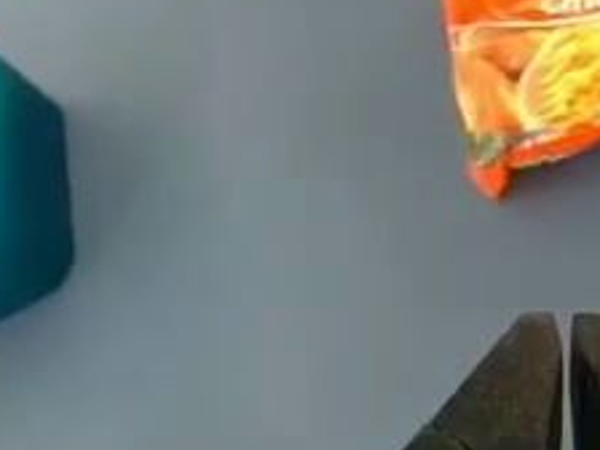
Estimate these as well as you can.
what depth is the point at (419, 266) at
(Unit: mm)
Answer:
Roughly 321 millimeters.
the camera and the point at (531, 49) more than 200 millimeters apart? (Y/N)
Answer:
Y.
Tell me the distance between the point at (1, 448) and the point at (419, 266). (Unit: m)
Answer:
Roughly 0.203 meters.
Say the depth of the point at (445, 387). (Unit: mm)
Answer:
Roughly 300 millimeters.
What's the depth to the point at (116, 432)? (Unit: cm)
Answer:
Roughly 37.2 centimeters.
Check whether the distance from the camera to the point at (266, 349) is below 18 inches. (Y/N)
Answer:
Y.
